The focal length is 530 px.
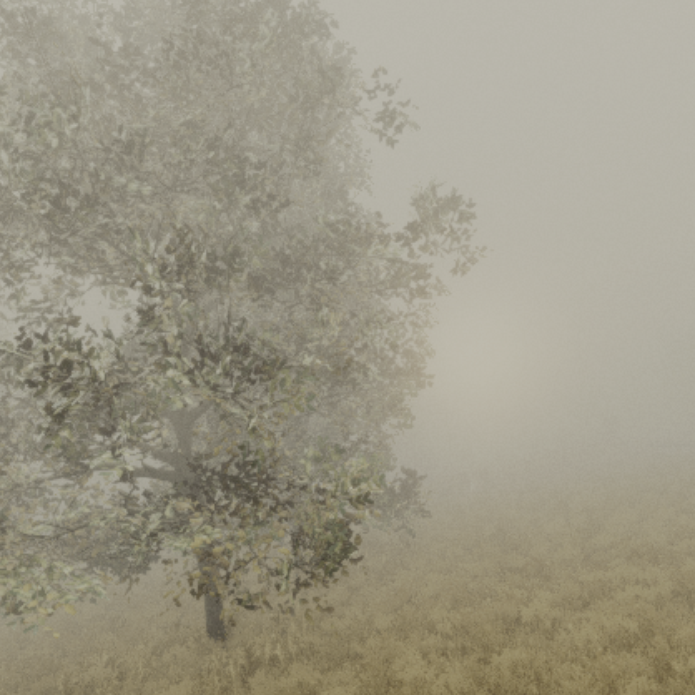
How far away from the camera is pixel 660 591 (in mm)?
9076

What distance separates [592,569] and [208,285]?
33.0ft

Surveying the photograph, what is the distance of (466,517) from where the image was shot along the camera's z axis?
24.9 metres

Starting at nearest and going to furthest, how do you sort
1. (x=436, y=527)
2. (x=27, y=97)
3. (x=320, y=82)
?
(x=27, y=97) → (x=320, y=82) → (x=436, y=527)

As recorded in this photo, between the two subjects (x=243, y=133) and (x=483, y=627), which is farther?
(x=243, y=133)

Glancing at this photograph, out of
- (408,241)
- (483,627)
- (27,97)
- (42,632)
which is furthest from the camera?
(42,632)

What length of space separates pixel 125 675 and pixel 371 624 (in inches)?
184

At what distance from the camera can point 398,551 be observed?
62.6 ft

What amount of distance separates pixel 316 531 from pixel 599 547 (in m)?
9.32

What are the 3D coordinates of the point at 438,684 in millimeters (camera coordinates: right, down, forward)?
(1235, 4485, 7444)

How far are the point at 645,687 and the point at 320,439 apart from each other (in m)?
5.85

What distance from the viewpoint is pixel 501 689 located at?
7.16m

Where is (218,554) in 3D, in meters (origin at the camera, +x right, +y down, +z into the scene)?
(-1.90, 3.03, 8.17)

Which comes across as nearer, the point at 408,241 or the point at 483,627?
the point at 483,627

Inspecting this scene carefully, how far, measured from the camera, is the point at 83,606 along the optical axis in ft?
59.3

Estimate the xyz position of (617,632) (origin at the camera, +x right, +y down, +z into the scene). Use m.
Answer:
(4.01, 4.17, 8.06)

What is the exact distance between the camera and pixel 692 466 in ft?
90.6

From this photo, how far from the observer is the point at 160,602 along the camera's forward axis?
18055 mm

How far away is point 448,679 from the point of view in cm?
743

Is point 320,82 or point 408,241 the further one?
point 408,241

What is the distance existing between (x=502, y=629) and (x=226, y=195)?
8710 millimetres

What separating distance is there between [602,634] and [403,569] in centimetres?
921
